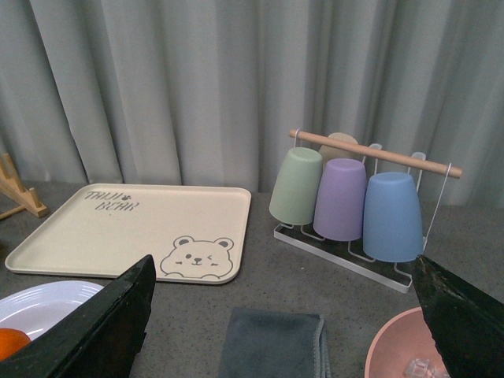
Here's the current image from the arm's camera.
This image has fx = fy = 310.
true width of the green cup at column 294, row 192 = 68mm
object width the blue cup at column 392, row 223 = 69mm
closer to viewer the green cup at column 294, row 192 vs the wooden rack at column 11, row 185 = The green cup
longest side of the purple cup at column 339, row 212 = 119mm
